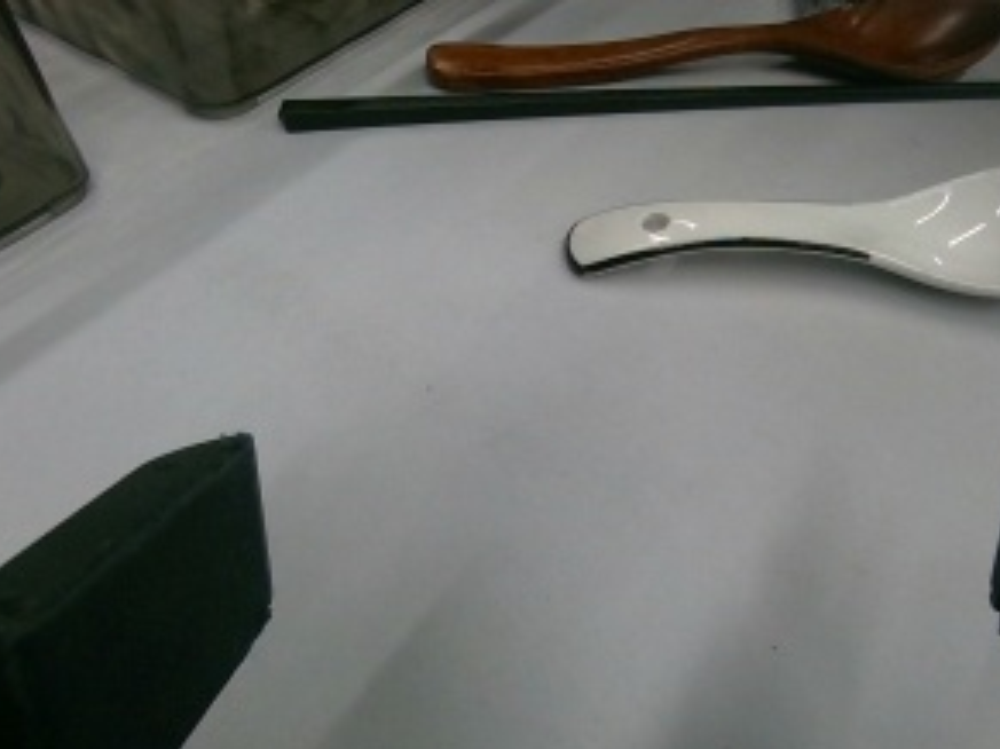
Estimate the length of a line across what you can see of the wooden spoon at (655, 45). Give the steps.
True span: about 17.0 cm
Opposite edges: (430, 49), (997, 39)
Span in pixels = sqrt((997 - 430)^2 + (49 - 39)^2) = 567 px
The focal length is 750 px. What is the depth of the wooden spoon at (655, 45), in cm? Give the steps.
Depth = focal length * true span / span in pixels = 750 * 17.0 / 567 = 22.5 cm
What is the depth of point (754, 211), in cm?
17.3
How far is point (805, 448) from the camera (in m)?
0.152
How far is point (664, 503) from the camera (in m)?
0.141
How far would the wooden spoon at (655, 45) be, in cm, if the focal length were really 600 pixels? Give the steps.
Depth = focal length * true span / span in pixels = 600 * 17.0 / 567 = 18.0 cm
